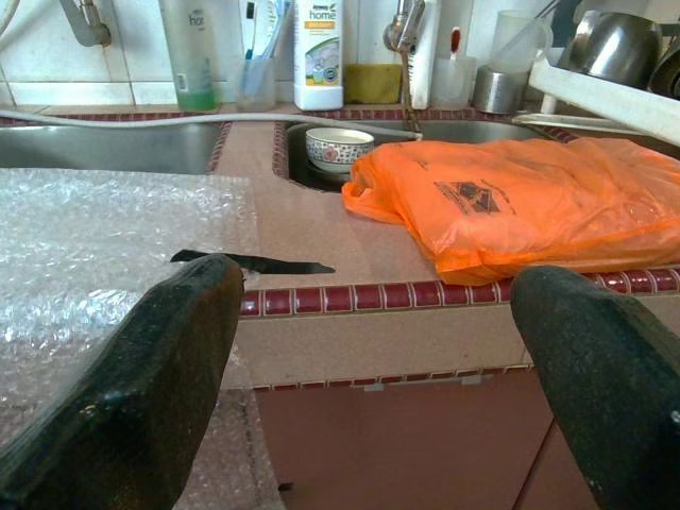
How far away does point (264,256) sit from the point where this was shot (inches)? Looks like 12.3 in.
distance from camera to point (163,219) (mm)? 320 mm from the camera.
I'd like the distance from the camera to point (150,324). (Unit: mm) About 66 mm from the camera.
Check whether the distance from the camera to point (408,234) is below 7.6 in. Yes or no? no
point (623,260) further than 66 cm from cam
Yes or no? no
